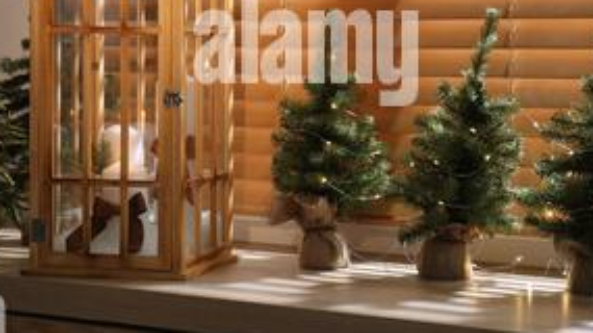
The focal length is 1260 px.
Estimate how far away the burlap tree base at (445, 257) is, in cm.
204.3
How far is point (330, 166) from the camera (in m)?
2.117
